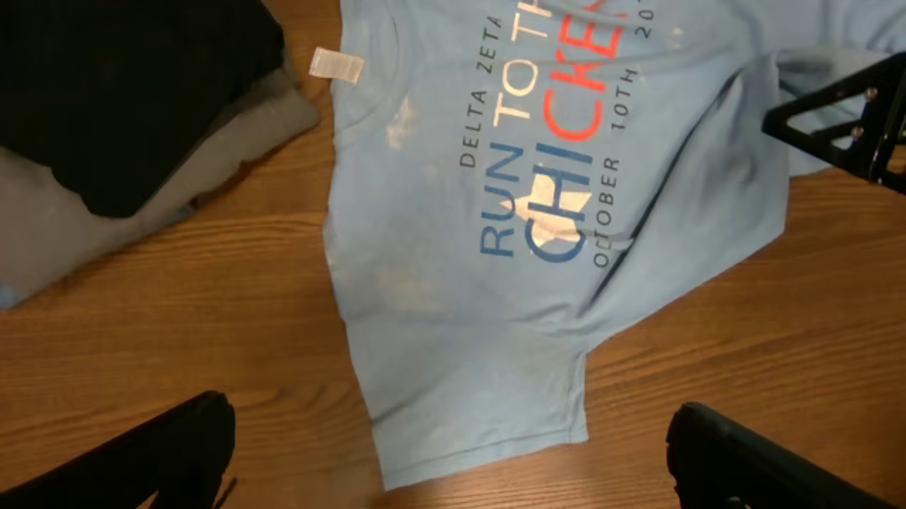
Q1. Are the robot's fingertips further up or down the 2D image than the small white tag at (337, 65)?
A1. Down.

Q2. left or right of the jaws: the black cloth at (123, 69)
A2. Left.

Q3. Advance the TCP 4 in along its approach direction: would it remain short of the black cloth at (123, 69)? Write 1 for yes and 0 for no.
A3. 1

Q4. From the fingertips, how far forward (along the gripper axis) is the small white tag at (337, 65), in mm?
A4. ~386 mm.

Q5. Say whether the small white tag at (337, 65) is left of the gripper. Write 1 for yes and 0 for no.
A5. 1

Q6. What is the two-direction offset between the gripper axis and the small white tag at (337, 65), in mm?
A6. Left by 108 mm, up by 44 mm.

